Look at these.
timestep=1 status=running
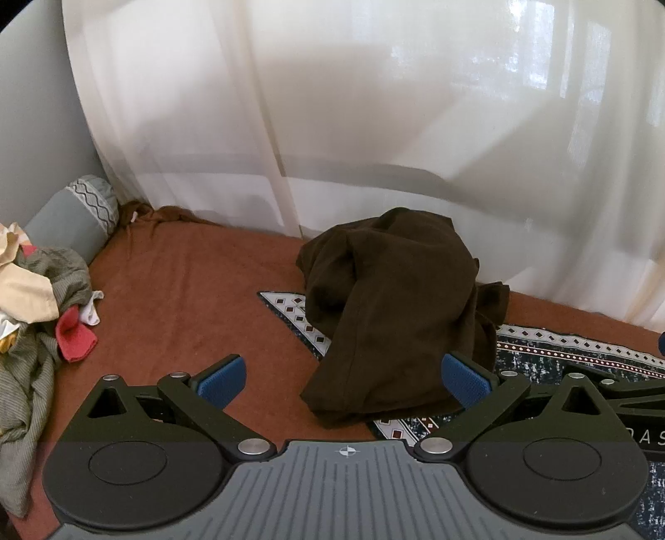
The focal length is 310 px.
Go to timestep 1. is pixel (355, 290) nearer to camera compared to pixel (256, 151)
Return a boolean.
true

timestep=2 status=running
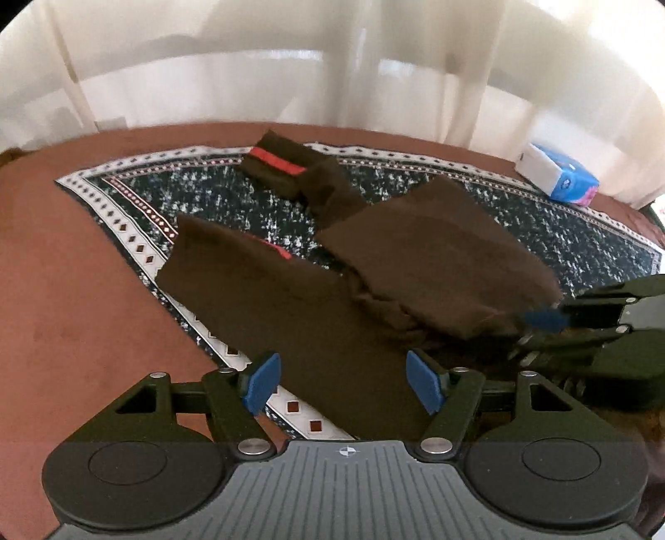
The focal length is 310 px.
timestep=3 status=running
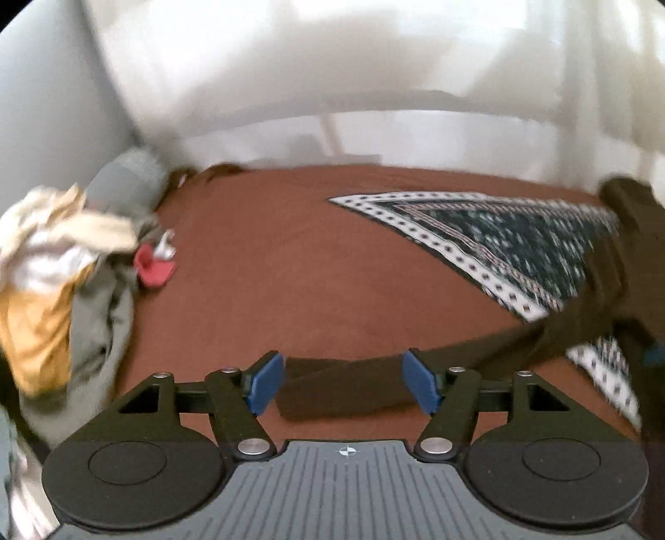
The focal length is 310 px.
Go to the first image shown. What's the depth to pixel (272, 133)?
40.2 centimeters

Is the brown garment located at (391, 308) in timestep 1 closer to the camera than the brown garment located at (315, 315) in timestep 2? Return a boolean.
false

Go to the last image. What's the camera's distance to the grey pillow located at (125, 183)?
46.4 centimeters

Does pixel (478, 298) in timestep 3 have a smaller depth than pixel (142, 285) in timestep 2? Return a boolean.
false

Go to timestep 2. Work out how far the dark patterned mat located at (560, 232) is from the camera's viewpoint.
36.6 centimeters

